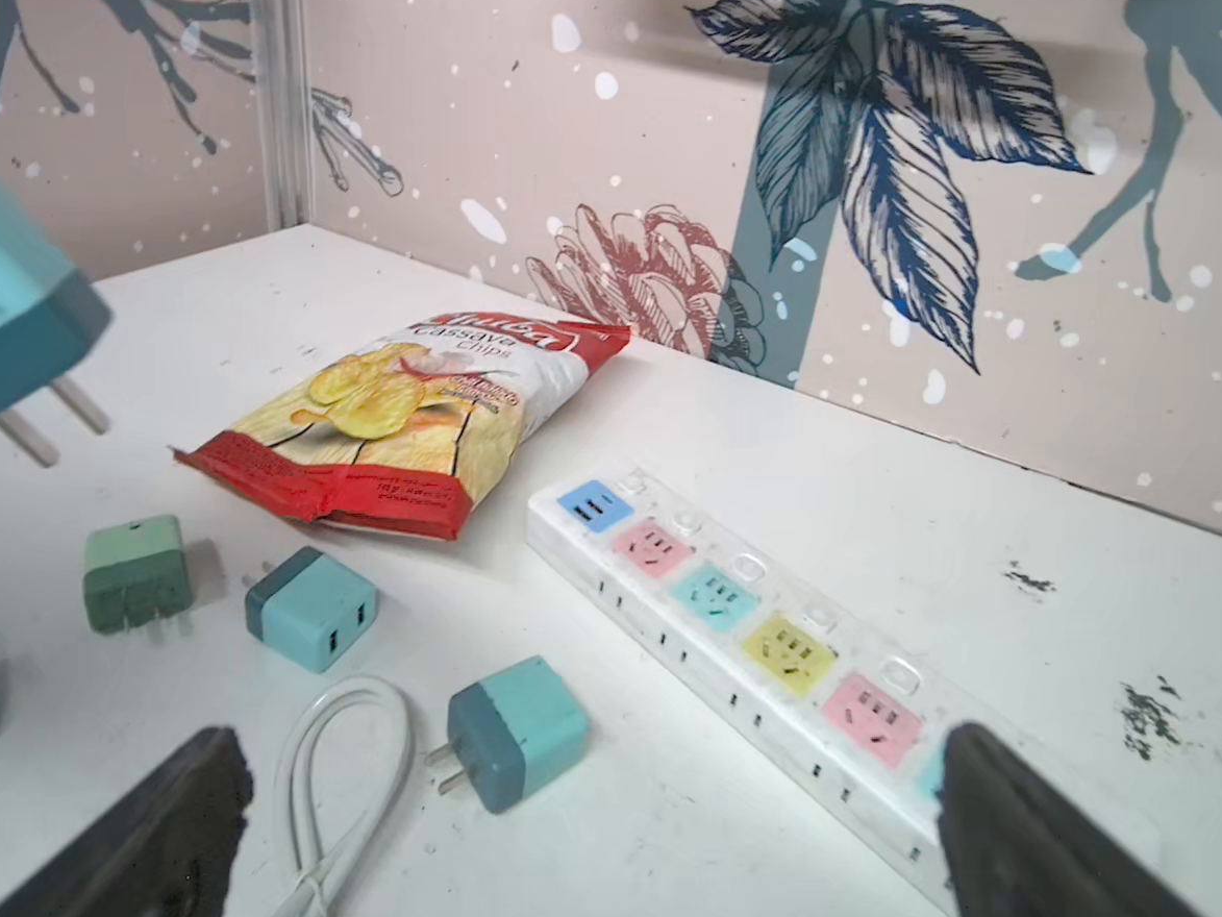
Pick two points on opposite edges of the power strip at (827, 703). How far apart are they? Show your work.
Real size ~ 7.8 cm
Edge pixels: (781, 769), (877, 633)
Size in pixels = sqrt((877 - 781)**2 + (769 - 633)**2) = 166 px
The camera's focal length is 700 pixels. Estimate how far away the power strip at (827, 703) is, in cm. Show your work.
Depth = focal length * real size / size in pixels = 700 * 7.8 / 166 = 32.9 cm
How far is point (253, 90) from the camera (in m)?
0.807
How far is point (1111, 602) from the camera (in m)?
0.430
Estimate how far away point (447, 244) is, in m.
0.807
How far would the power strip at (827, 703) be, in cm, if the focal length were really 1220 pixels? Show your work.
Depth = focal length * real size / size in pixels = 1220 * 7.8 / 166 = 57.3 cm
